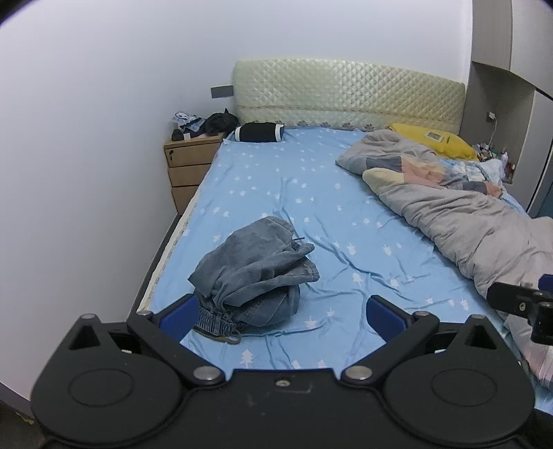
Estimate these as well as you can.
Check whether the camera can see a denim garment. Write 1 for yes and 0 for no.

1

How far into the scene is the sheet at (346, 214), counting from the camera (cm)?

91 centimetres

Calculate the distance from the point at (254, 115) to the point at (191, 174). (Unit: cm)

60 centimetres

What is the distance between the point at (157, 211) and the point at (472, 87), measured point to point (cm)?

249 centimetres

